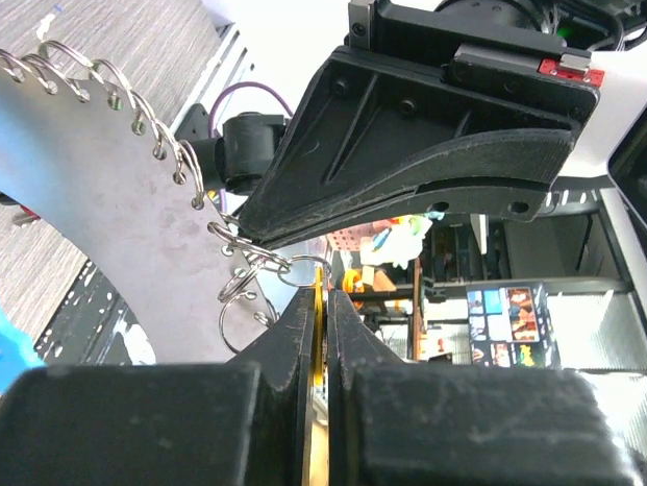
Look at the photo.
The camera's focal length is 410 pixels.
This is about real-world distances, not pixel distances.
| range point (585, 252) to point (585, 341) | 127cm. |
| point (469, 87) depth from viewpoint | 15cm. |
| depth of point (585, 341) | 378cm. |
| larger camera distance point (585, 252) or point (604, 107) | Point (585, 252). |
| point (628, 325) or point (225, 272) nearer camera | Point (225, 272). |
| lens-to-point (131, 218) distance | 16cm. |
